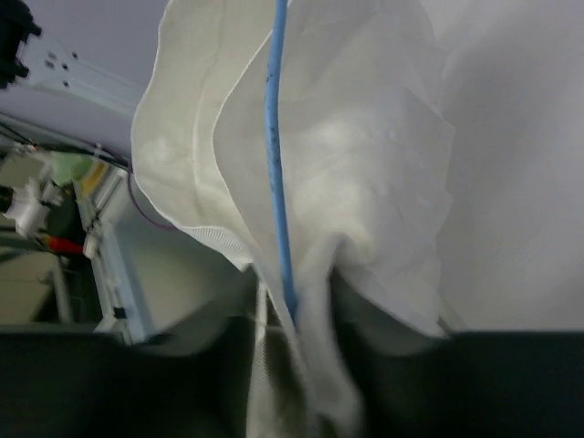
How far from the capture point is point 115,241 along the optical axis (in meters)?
0.888

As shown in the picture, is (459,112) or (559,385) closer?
(559,385)

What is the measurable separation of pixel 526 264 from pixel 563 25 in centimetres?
25.5

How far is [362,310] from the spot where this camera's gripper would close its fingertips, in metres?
0.059

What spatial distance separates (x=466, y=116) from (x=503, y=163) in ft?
0.242

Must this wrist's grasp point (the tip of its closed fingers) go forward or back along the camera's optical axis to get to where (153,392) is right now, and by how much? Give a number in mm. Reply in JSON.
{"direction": "back", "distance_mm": 107}

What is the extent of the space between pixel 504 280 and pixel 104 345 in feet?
1.320

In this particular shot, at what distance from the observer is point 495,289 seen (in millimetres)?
364

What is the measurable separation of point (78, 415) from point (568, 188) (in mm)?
424

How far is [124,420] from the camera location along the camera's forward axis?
3.6 cm

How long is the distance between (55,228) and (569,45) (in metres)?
1.843

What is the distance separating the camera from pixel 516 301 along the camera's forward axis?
0.351m

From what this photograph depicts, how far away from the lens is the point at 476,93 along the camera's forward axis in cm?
41.3

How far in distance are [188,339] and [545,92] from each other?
442mm

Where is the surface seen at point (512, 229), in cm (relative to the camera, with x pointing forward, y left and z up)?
(36.5, -22.3, -0.7)

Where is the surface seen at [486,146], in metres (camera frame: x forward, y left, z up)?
(0.396, -0.213, 0.085)

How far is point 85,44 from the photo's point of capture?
0.659m

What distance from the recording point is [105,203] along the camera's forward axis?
3.191 ft

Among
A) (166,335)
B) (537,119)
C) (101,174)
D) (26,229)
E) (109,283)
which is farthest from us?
(26,229)

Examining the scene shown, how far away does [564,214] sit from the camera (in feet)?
1.116

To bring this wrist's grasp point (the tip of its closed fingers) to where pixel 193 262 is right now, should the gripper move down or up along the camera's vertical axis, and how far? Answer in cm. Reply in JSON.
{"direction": "down", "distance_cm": 5.5}

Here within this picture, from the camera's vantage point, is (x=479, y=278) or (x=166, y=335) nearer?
(x=166, y=335)

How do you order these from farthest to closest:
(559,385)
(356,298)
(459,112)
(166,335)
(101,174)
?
(101,174)
(459,112)
(356,298)
(166,335)
(559,385)

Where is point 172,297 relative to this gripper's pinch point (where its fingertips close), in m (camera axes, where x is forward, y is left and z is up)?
(0.551, 0.241, -0.126)

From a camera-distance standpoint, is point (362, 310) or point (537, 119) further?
point (537, 119)

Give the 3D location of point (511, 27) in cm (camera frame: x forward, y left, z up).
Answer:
(40.4, -24.7, 22.3)

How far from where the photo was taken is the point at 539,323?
1.101 ft
